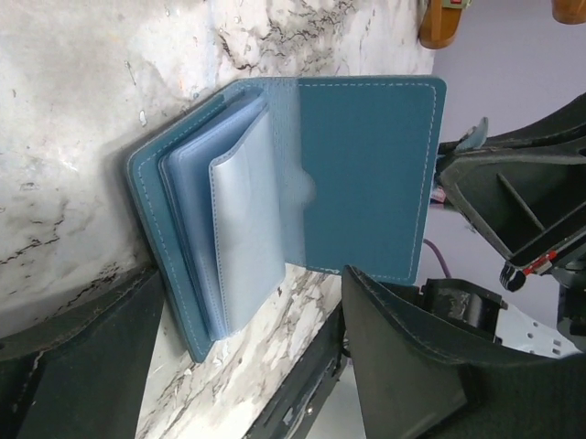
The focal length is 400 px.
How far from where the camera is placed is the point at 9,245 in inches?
3.77

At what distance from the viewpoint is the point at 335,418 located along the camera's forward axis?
18.86 inches

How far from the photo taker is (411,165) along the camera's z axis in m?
0.170

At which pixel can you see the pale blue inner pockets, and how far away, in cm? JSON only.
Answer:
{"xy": [244, 229], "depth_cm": 15.3}

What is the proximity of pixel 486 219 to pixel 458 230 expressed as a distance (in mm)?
563

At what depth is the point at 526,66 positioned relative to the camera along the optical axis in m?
0.619

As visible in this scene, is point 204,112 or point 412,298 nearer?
point 204,112

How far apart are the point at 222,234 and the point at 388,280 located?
0.094m

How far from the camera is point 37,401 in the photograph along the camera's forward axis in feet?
0.202

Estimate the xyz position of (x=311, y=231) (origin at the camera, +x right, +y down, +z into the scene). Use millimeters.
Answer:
(9, 6, 194)

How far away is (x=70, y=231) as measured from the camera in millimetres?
111

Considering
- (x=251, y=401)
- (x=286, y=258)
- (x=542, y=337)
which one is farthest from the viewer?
(x=542, y=337)

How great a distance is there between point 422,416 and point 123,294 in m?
0.079

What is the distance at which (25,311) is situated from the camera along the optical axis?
0.103m

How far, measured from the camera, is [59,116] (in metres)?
0.101

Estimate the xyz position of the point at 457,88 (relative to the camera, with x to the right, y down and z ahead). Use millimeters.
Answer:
(268, -215, 664)

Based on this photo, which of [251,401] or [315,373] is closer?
[251,401]
